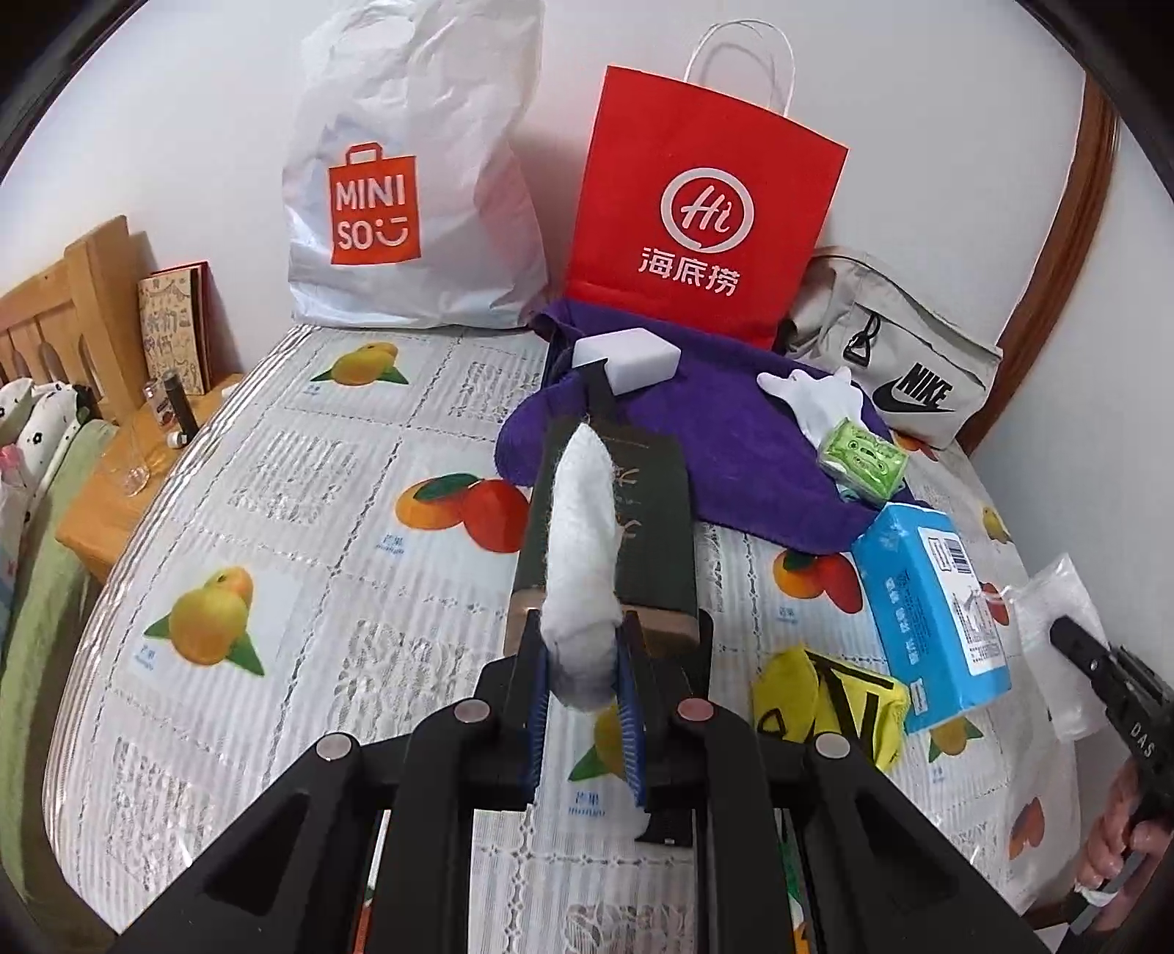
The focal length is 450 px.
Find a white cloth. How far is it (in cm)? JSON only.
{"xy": [580, 607], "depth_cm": 11.0}
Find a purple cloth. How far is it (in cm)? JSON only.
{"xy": [756, 435], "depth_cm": 37.0}
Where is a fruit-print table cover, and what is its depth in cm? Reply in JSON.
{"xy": [315, 574], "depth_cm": 21.8}
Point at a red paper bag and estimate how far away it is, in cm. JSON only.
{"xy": [706, 194], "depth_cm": 31.6}
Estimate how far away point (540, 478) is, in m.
0.217
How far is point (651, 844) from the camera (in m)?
0.165
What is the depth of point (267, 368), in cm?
31.8
